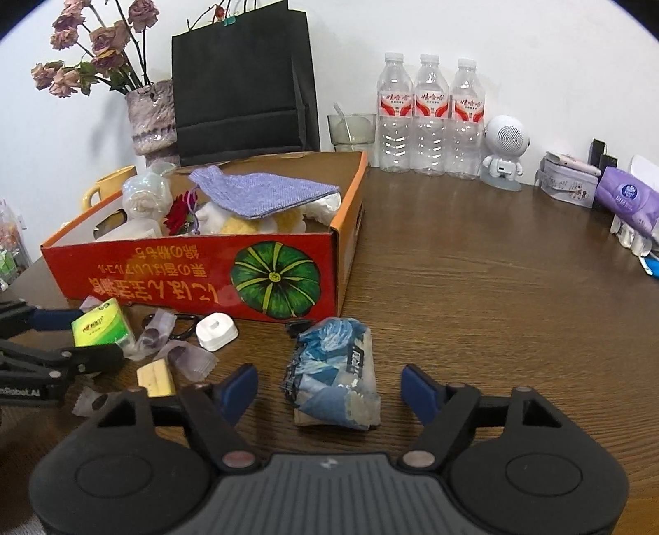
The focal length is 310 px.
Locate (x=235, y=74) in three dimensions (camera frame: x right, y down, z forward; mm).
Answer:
(-159, -372, 394)

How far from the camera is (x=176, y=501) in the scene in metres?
0.040

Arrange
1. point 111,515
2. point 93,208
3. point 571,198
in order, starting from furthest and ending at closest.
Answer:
point 571,198 → point 93,208 → point 111,515

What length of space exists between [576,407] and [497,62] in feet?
1.848

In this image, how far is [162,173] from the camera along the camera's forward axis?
0.942 ft

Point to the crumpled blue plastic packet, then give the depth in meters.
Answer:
(334, 371), 0.149 meters

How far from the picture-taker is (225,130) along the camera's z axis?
45.8 centimetres

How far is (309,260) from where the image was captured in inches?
6.80

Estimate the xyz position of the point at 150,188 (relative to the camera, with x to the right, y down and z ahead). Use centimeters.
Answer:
(-19.4, -11.7, 27.4)

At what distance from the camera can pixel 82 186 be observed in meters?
0.726

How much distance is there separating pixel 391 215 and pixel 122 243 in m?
0.288

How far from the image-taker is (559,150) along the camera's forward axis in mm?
428

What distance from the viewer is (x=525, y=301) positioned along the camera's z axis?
0.711ft

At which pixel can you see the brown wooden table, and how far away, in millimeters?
(474, 288), 233 millimeters

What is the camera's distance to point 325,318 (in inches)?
7.17

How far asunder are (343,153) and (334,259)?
0.226 m

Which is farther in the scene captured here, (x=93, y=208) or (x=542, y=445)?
(x=93, y=208)

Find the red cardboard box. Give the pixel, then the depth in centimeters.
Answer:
[198, 272], 19.3 centimeters

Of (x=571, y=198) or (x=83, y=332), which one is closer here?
(x=83, y=332)

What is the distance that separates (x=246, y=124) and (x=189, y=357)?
0.427 meters
